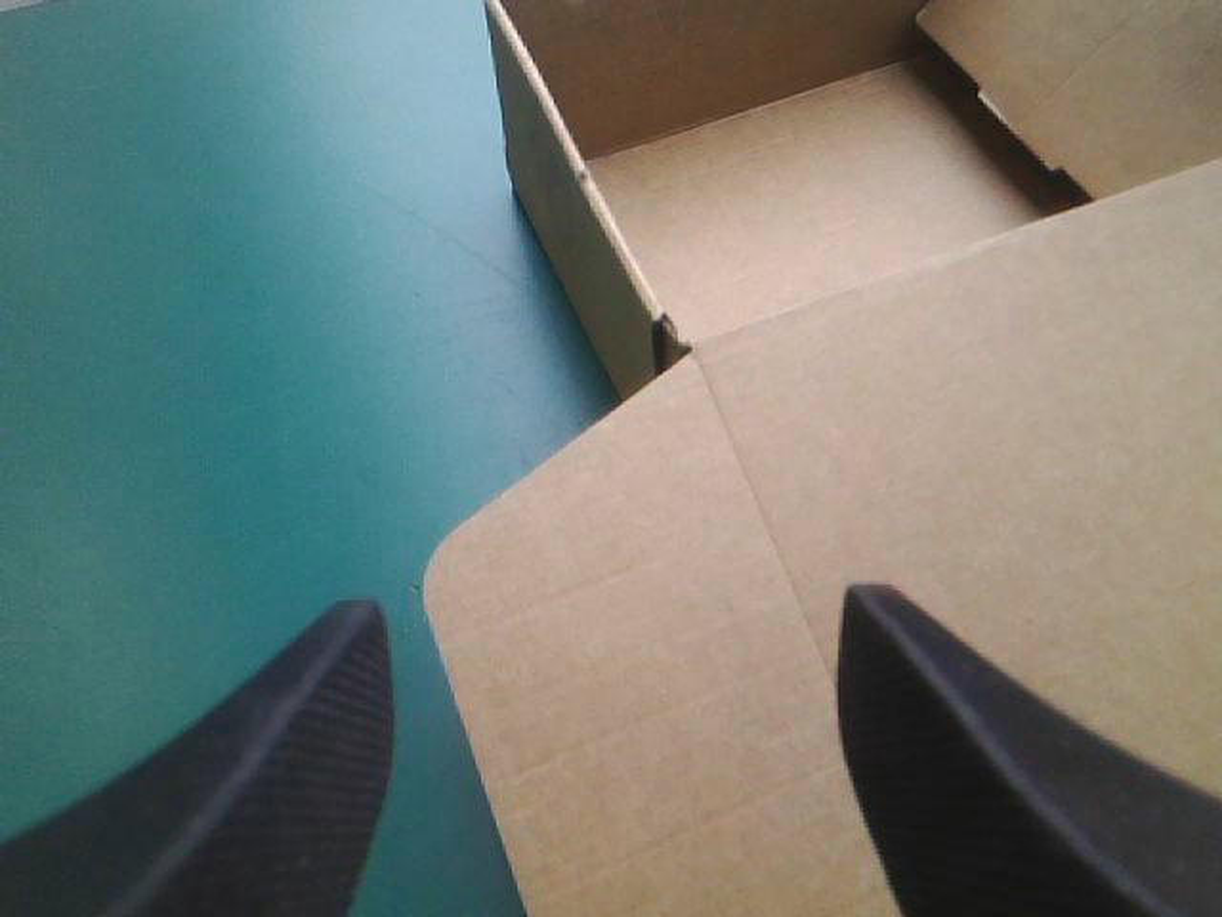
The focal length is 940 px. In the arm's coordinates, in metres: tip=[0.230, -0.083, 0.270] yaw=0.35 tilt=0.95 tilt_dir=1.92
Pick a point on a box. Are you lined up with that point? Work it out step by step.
Box: at (728, 163)
Where the gripper would land, going straight down: (617, 881)
Gap right in the picture ≈ 0.060 m
Gap up in the picture ≈ 0.299 m
Picture right, in the arm's axes = (cos(yaw), sin(yaw)) = (cos(0.35), sin(0.35)) = (0.939, 0.343)
Picture up, in the arm's axes = (-sin(yaw), cos(yaw)) = (-0.343, 0.939)
Move = gap right × picture right + gap up × picture up = 0.060 × (0.939, 0.343) + 0.299 × (-0.343, 0.939) = (-0.046, 0.301) m
Goal = tip + move = (0.230, -0.083) + (-0.046, 0.301) = (0.184, 0.218) m
Length of the move = √((-0.046)² + 0.301²) = 0.304 m
Lined up (within 0.02 m)? 0.304 ≥ 0.02, so no
